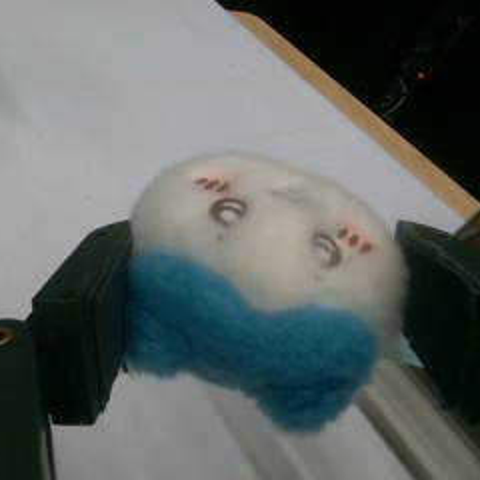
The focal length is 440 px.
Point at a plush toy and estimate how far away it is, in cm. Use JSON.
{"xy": [265, 279], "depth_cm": 7.0}
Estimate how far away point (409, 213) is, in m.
0.379
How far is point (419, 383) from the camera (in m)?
0.255
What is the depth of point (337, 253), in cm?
7.6
